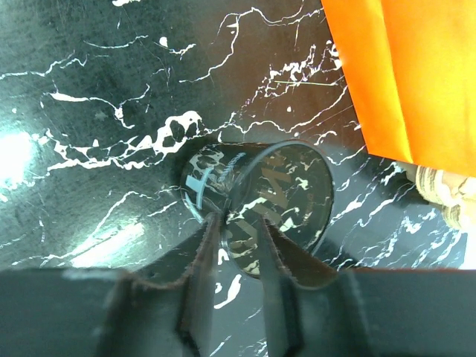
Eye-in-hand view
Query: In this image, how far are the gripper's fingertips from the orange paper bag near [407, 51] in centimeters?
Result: 20.0 cm
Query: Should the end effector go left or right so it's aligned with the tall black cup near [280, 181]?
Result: Right
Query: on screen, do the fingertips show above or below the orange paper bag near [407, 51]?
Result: Below
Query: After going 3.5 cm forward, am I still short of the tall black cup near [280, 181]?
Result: Yes
